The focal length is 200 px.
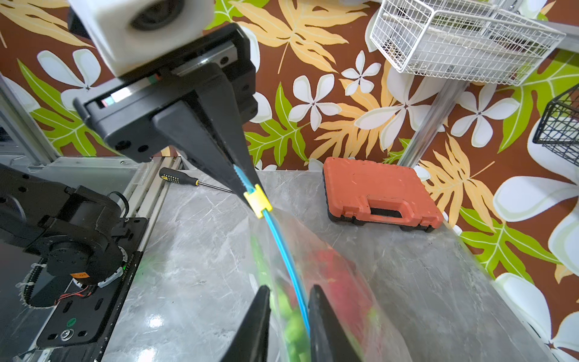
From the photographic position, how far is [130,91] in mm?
108

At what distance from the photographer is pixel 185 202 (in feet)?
1.568

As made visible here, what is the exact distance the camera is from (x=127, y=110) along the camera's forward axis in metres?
0.105

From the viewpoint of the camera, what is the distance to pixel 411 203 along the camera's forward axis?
0.492 meters

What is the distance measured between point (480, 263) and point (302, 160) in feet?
1.697

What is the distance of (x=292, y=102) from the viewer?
52.4cm

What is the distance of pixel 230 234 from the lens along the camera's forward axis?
0.434 meters

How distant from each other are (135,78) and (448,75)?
0.457m

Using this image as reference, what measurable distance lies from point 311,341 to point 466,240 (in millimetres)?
643

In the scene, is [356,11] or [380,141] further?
[380,141]

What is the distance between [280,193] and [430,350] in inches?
15.74

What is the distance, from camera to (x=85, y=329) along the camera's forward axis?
286mm

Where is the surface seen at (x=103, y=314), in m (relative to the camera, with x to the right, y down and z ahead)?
(-0.276, 0.186, 0.301)

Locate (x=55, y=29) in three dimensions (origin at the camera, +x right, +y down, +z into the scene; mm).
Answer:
(-423, -255, 366)

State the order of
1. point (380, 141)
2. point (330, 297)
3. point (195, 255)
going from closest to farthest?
point (330, 297), point (195, 255), point (380, 141)

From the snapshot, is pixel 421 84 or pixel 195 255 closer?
pixel 195 255

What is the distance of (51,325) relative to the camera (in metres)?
0.284

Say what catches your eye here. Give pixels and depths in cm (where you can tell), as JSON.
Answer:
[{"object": "black-handled screwdriver", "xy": [178, 179], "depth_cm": 50.4}, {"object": "dragon fruit", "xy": [335, 272]}, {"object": "tool case", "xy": [378, 197], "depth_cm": 49.4}, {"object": "zip strip", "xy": [285, 250]}, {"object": "slider", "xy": [258, 201], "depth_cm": 12.4}]
